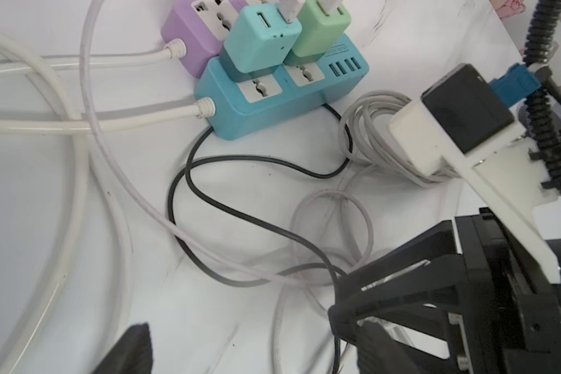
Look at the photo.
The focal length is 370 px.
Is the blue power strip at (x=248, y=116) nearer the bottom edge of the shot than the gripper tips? No.
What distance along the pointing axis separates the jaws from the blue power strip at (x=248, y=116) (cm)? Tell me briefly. Around 16.4 cm to go.
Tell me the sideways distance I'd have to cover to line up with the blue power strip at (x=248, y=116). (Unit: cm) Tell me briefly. That's 0.6 cm to the left.
